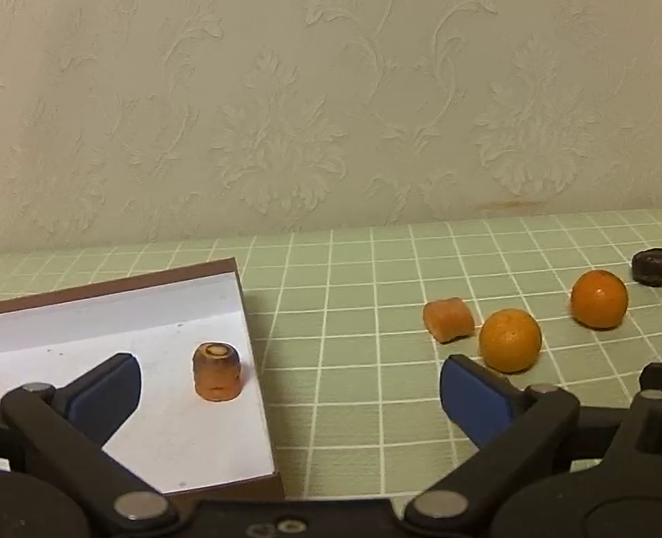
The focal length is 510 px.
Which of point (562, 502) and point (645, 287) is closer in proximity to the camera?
point (562, 502)

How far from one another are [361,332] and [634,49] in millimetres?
411

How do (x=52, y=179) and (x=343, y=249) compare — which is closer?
(x=343, y=249)

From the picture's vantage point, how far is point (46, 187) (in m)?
0.52

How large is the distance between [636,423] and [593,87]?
483mm

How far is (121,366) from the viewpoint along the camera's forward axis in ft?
0.41

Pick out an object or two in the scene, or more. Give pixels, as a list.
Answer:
- box (258,371)

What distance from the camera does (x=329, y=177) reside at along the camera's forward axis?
1.679ft

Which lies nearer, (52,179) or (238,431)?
(238,431)

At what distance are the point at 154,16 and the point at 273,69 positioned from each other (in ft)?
0.44

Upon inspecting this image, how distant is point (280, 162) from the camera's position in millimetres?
506

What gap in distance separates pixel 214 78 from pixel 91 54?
139mm

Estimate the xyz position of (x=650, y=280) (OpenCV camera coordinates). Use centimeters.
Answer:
(26.0, 1.3, 35.4)

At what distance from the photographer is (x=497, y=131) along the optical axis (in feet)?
1.58

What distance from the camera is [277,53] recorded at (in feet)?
1.49

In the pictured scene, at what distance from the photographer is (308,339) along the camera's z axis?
35.5 centimetres

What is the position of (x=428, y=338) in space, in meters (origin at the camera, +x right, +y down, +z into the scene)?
(0.066, 0.047, 0.341)

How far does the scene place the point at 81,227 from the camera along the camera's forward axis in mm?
543
